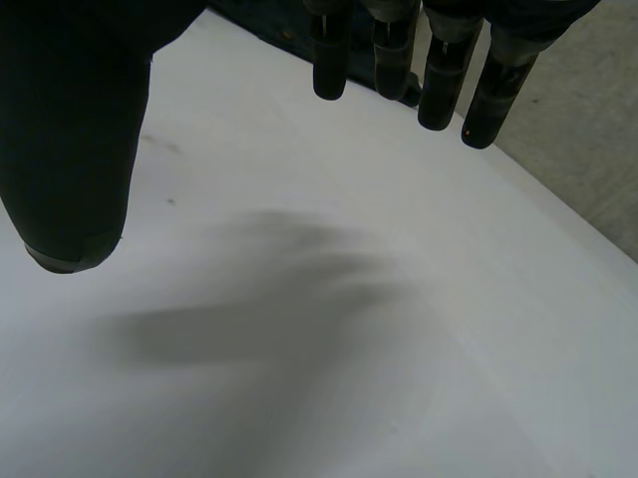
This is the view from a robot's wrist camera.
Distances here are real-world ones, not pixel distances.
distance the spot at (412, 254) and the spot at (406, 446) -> 5.4 inches
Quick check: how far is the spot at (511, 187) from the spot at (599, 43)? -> 12.5 inches
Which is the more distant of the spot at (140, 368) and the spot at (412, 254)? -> the spot at (412, 254)
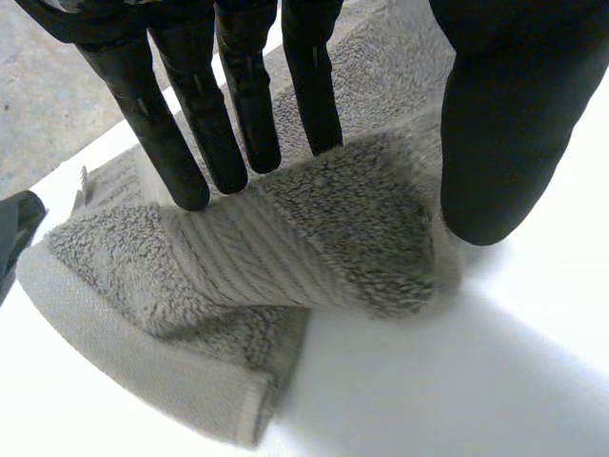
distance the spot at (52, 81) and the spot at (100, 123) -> 3.2 inches
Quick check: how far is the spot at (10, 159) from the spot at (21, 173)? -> 0.9 inches
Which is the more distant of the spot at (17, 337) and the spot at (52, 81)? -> the spot at (52, 81)
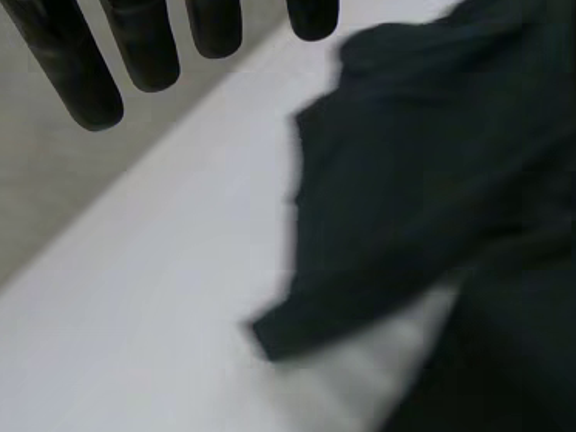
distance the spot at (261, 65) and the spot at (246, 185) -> 9.8 inches
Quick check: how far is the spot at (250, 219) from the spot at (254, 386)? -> 6.1 inches
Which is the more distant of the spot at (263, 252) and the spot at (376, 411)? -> the spot at (263, 252)
